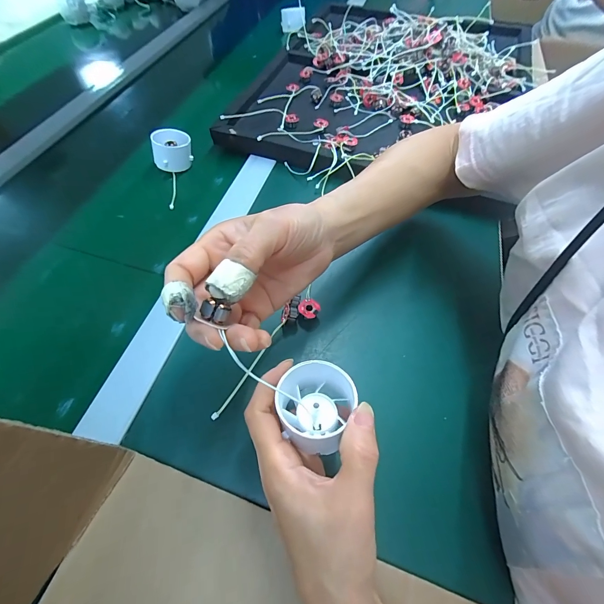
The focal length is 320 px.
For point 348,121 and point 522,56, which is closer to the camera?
point 348,121

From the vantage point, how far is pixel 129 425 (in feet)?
0.816

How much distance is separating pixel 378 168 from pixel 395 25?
0.484 meters

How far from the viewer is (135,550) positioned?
20.0 cm

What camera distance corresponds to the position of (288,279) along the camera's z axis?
216mm

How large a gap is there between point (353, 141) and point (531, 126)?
0.243 meters

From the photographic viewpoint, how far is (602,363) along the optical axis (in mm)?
161

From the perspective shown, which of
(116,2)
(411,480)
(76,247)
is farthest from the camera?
(116,2)

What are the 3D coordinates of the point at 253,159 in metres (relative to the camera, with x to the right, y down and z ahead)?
(-0.072, -0.200, 0.434)

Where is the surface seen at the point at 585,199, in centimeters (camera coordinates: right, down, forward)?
(17.0, -6.3, 20.4)

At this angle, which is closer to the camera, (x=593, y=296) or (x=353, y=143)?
(x=593, y=296)

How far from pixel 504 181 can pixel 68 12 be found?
39.79 inches

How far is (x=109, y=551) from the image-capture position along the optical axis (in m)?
0.196

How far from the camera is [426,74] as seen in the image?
0.529 meters

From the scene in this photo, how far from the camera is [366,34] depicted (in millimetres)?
562

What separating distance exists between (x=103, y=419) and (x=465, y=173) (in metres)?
0.368

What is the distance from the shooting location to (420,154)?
0.284 m

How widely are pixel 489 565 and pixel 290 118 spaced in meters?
0.518

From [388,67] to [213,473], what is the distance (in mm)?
629

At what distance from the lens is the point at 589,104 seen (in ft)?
0.654

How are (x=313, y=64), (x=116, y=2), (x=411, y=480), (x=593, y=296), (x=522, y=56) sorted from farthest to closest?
1. (x=116, y=2)
2. (x=522, y=56)
3. (x=313, y=64)
4. (x=411, y=480)
5. (x=593, y=296)

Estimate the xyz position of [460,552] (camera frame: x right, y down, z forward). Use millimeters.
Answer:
(105, 170, 226)

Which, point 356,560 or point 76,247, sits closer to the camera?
point 356,560
